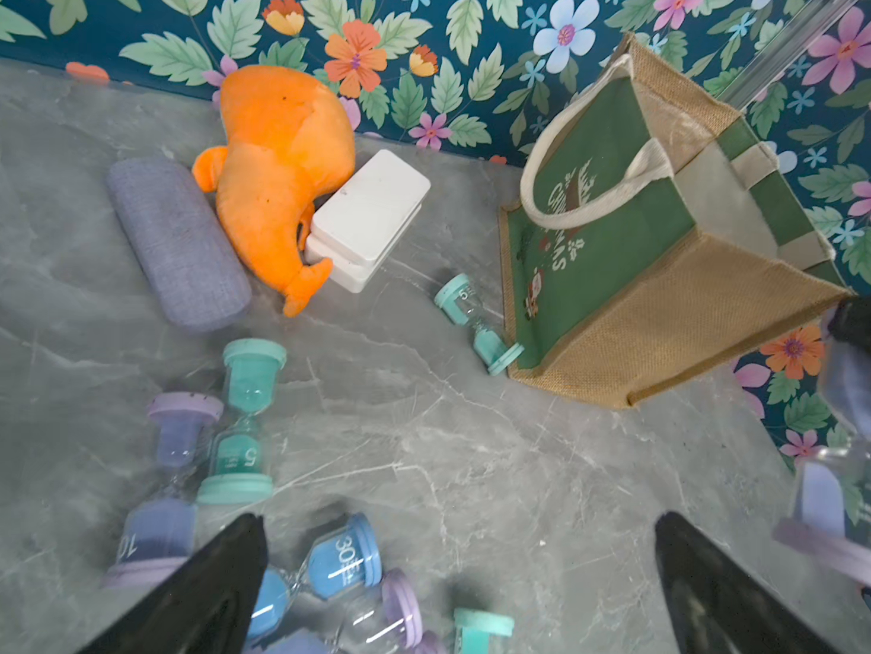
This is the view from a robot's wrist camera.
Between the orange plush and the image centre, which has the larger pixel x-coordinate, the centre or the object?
The centre.
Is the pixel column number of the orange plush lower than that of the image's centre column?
Yes.
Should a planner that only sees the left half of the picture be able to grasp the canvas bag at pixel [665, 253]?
No.
